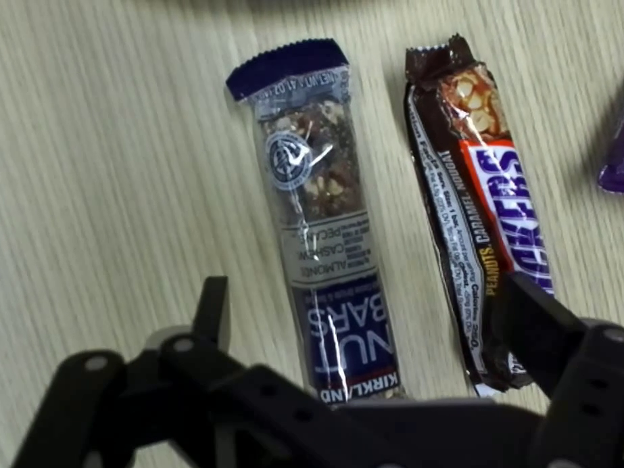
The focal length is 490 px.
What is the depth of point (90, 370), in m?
0.104
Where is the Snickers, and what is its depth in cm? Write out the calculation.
Pixel: (481, 223)
Opposite edges: (430, 225), (531, 200)
Span in the image = √((531 - 430)² + (225 - 200)²) = 104 px
True span ≈ 3.7 cm
Depth = focal length × true span / span in the image = 490 × 3.7 / 104 = 17.4 cm
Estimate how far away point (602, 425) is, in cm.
7.8
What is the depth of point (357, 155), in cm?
19.5
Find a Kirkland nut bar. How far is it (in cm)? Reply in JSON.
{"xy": [329, 244], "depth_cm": 17.6}
